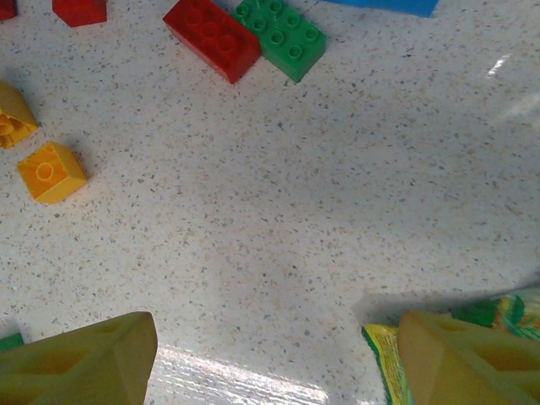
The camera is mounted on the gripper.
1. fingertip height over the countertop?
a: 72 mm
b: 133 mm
b
